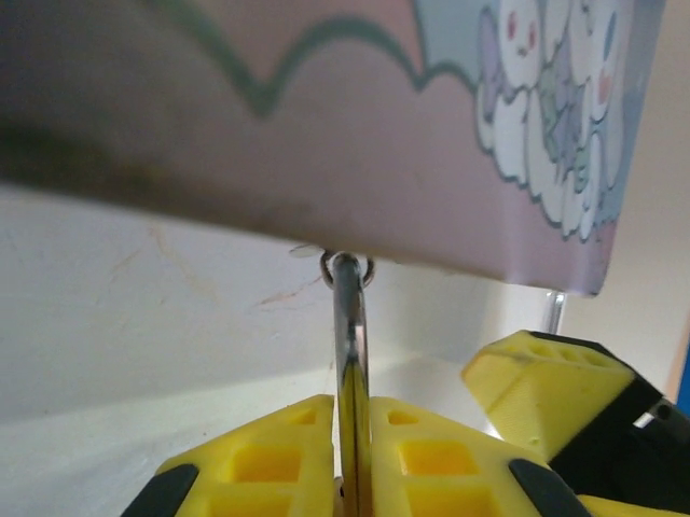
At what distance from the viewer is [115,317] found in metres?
0.09

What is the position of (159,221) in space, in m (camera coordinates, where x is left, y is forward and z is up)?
(0.040, 0.090, 0.008)

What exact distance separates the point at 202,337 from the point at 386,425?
0.174 ft

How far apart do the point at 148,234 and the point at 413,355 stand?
14.4cm

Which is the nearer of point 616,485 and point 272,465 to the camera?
point 272,465

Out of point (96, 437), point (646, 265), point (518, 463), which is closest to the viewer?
point (518, 463)

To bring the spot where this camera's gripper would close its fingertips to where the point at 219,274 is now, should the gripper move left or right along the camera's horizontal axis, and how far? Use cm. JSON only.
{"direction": "left", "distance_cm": 3.3}

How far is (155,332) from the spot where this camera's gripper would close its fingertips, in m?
0.05

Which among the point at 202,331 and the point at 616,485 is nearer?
the point at 202,331

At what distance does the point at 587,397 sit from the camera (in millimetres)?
162

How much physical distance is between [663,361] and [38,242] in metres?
0.64

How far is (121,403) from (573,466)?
172 mm

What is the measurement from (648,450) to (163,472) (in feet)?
0.60

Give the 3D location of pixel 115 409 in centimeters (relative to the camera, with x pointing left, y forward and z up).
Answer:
(4.9, 9.0, -3.3)

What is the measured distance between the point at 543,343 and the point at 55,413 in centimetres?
16.1

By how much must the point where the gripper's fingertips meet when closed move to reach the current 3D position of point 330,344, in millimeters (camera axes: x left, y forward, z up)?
(7, 54, 5)

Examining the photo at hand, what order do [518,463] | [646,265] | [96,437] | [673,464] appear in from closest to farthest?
1. [518,463]
2. [96,437]
3. [673,464]
4. [646,265]

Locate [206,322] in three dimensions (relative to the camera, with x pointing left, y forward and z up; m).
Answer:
(0.035, 0.105, -0.016)

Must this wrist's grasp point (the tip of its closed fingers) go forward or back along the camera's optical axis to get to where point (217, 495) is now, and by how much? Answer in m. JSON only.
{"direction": "back", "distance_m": 0.037}

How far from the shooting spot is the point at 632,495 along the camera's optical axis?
0.520 ft

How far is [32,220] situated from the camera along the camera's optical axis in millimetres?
73

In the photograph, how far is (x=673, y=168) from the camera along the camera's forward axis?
1.717ft

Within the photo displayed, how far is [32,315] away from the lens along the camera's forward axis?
0.07 m

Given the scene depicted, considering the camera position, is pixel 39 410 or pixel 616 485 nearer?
pixel 39 410

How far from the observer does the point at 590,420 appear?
0.17 metres

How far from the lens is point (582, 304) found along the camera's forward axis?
1.877 ft

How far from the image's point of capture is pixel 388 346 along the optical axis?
180mm
